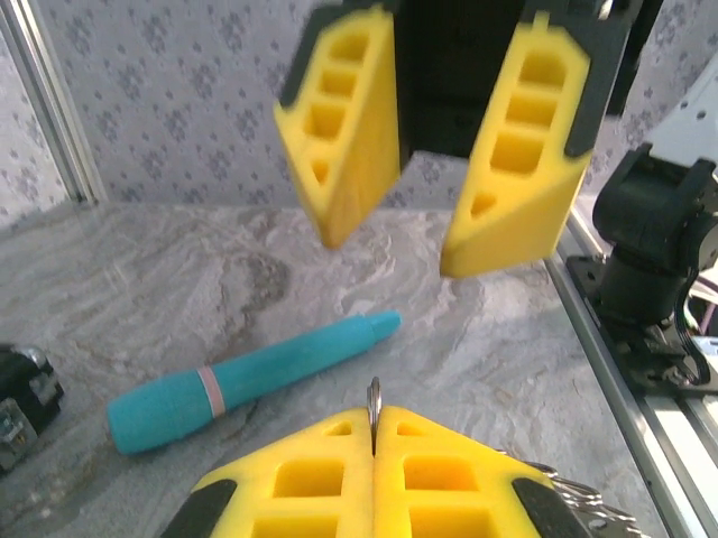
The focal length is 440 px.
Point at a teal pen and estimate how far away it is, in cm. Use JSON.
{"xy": [165, 409], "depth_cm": 29.0}
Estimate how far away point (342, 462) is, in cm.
6.9
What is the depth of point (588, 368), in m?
0.36
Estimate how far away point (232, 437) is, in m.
0.31
